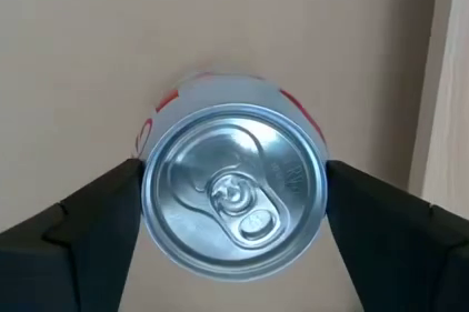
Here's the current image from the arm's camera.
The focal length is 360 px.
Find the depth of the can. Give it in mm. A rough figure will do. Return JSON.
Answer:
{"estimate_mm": 100}
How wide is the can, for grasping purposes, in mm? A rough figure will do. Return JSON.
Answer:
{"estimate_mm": 50}
